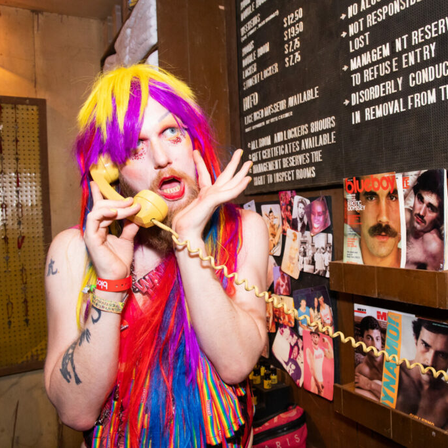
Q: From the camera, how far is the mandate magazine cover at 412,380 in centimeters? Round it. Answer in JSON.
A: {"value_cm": 93}
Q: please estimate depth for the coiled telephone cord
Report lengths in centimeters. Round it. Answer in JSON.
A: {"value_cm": 85}
